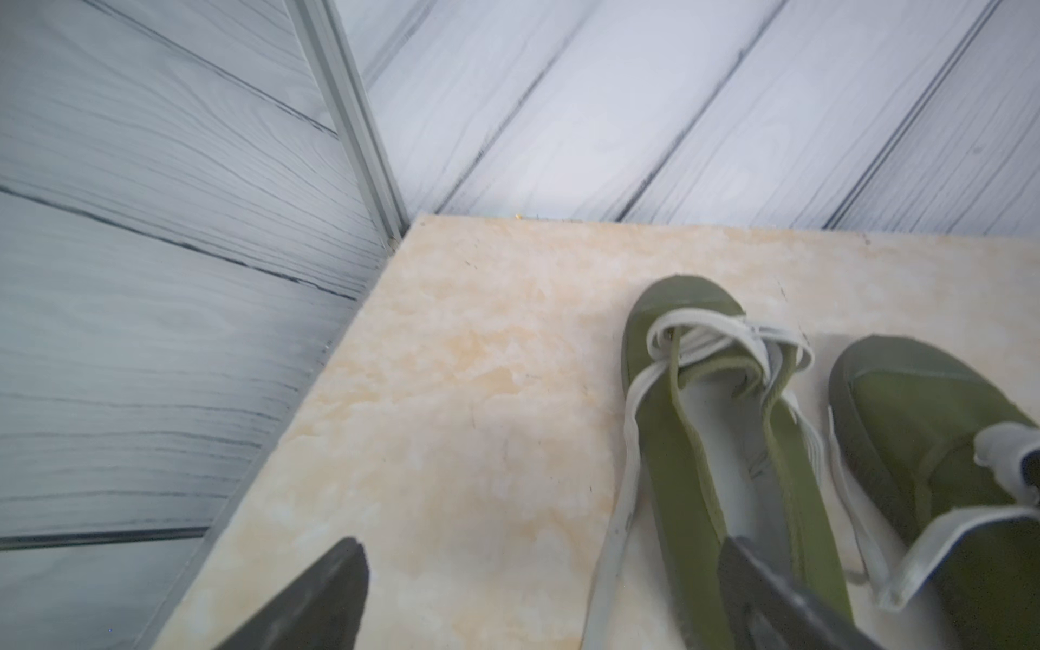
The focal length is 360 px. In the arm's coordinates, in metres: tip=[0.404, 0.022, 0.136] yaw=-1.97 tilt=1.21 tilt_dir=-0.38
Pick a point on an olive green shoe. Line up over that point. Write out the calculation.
Olive green shoe: pixel (940, 445)
Going straight down, the gripper lands at: (539, 620)
Offset right in the image ~ 0.212 m
Offset up in the image ~ 0.063 m
Image right, in the arm's axes = (cos(yaw), sin(yaw)) = (cos(-1.97), sin(-1.97)) = (-0.389, -0.921)
Image up, in the arm's axes = (-sin(yaw), cos(yaw)) = (0.921, -0.389)
Move = offset right * image right + offset up * image up = 0.212 * (-0.389, -0.921) + 0.063 * (0.921, -0.389) = (-0.024, -0.220) m
New position = tip + move = (0.404, 0.022) + (-0.024, -0.220) = (0.380, -0.198) m
Distance to move = sqrt((-0.024)**2 + (-0.220)**2) = 0.221 m
Already lined up (within 0.02 m)? 0.221 >= 0.02, so no
